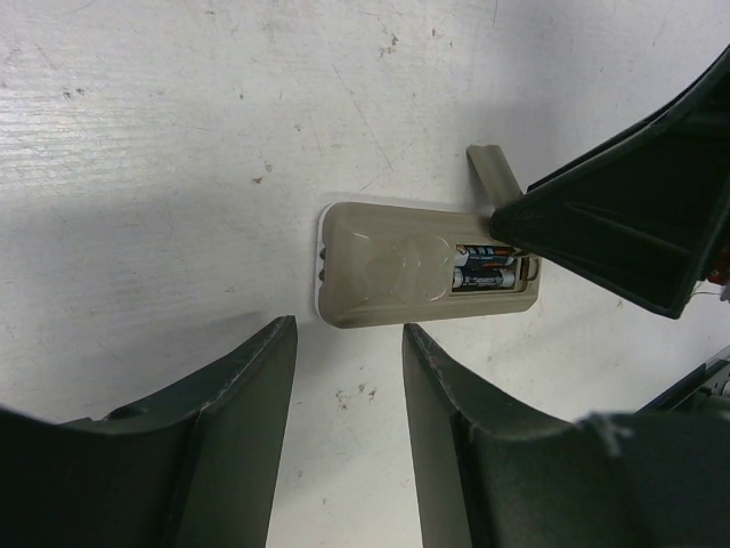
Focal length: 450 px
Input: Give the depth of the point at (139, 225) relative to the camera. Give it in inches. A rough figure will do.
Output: 6 inches.
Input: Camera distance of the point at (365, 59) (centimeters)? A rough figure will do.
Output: 18 centimeters.
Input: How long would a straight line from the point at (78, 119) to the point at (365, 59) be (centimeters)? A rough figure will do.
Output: 11 centimeters.
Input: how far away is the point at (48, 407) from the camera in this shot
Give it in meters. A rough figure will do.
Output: 0.13 meters.
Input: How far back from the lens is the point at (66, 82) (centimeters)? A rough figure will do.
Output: 12 centimeters.
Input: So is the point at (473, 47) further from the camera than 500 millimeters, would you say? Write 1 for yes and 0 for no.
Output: 0
